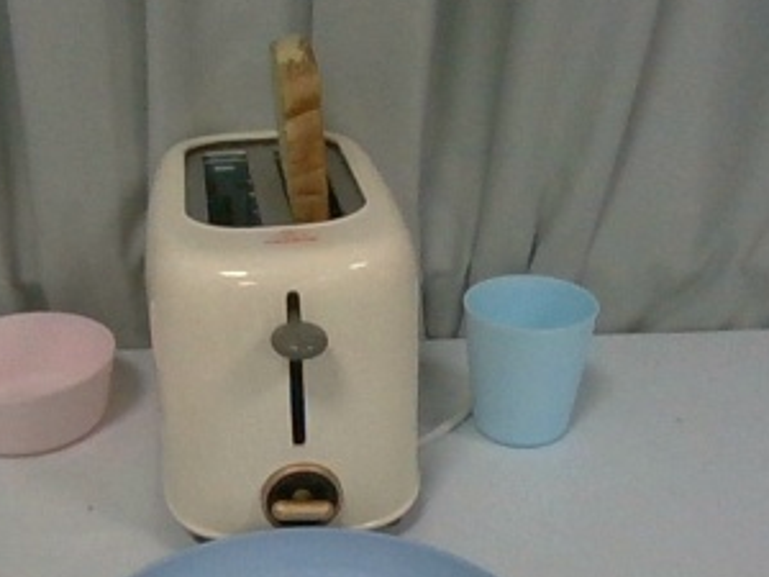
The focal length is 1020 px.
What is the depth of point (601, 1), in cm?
57.1
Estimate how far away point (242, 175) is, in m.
0.56
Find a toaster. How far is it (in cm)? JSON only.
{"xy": [283, 321], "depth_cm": 44.8}
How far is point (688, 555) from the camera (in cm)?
51.1
